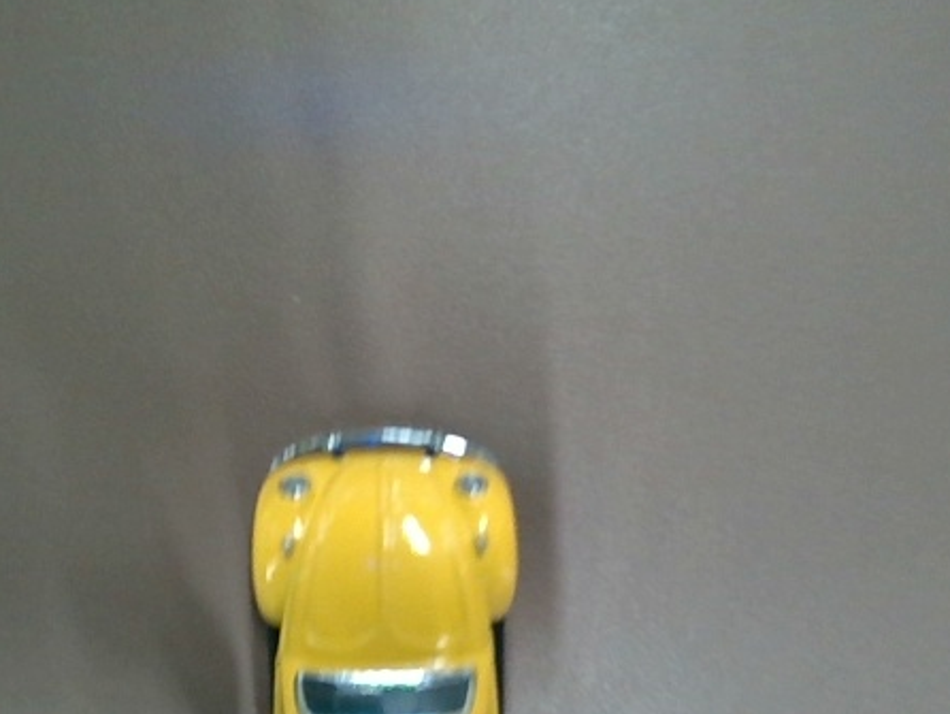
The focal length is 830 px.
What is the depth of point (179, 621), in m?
0.158
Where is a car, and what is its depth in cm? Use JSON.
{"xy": [384, 691], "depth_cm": 13.6}
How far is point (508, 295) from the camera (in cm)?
15.2
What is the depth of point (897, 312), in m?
0.156
